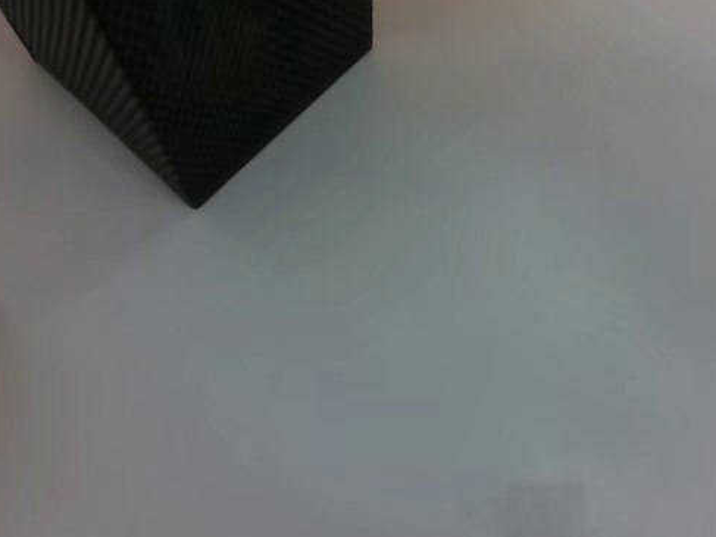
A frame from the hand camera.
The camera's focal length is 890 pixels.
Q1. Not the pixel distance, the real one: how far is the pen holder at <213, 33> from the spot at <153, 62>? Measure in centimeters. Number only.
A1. 1.6

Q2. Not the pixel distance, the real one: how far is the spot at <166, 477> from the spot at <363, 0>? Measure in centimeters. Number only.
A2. 13.0

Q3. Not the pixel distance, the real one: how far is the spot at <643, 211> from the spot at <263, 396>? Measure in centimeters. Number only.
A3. 11.0

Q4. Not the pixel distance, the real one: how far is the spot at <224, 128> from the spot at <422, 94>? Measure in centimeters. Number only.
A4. 6.2

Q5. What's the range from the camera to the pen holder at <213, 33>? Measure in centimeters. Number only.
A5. 18.8

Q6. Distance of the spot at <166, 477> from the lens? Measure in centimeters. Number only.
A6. 21.7

